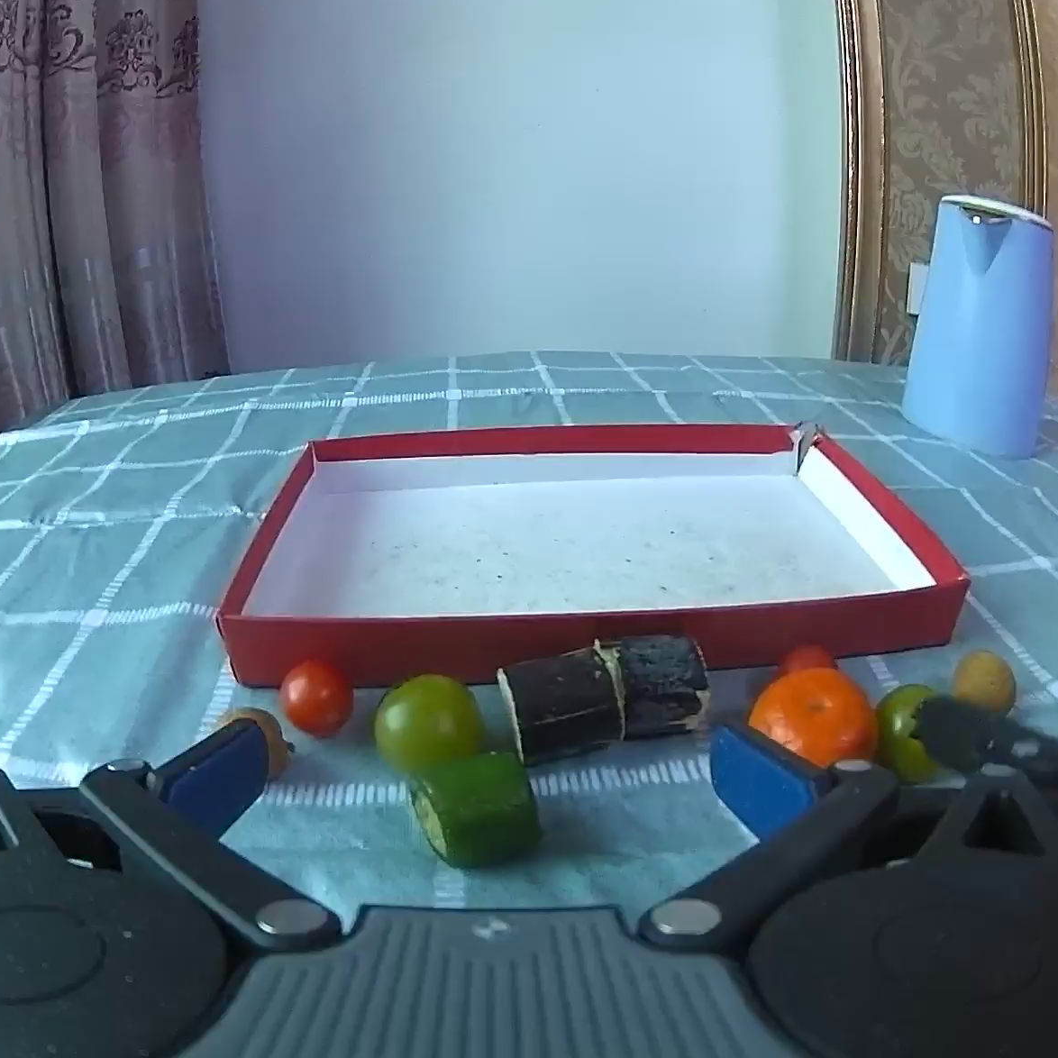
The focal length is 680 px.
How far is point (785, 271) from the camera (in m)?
1.056
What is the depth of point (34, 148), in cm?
72.2
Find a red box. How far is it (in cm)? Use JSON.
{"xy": [546, 538], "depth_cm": 35.1}
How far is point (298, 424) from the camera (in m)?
0.530
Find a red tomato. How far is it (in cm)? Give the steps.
Pixel: (316, 697)
Endpoints: (289, 671), (343, 725)
Apparent size = sqrt((343 - 289)^2 + (725 - 671)^2) = 76 px
True size: about 2.7 cm
Depth = focal length * true size / apparent size = 680 * 2.7 / 76 = 24.2 cm
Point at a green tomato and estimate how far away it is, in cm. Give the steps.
Pixel: (426, 721)
Endpoints: (375, 738), (476, 706)
Apparent size = sqrt((476 - 375)^2 + (738 - 706)^2) = 106 px
True size: about 3.4 cm
Depth = focal length * true size / apparent size = 680 * 3.4 / 106 = 21.8 cm
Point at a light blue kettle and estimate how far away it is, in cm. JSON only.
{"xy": [977, 375], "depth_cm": 47.3}
